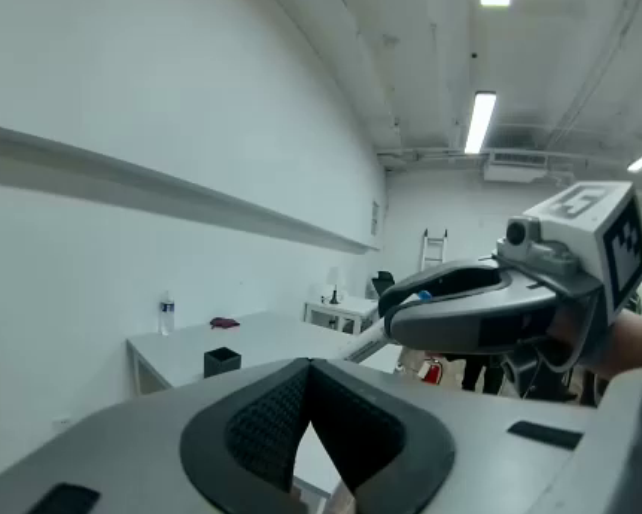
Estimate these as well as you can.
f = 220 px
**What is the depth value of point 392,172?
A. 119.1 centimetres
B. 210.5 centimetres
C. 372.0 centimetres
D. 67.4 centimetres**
C

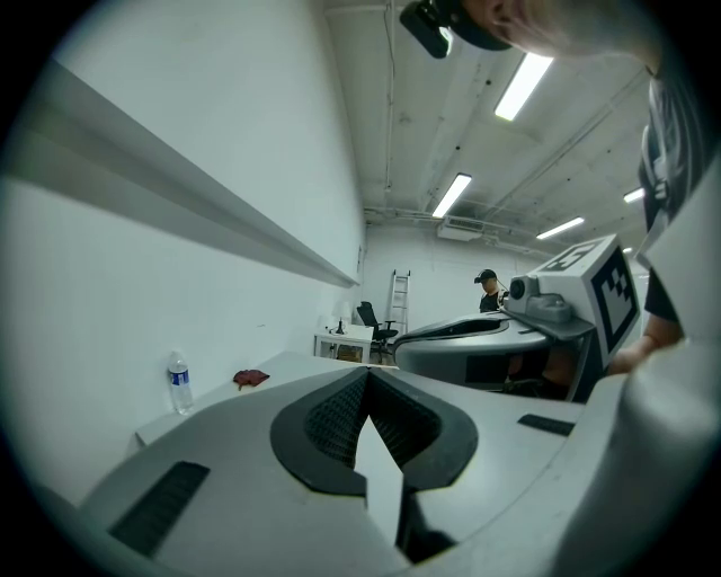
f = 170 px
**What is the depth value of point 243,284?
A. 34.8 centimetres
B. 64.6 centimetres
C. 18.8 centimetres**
B

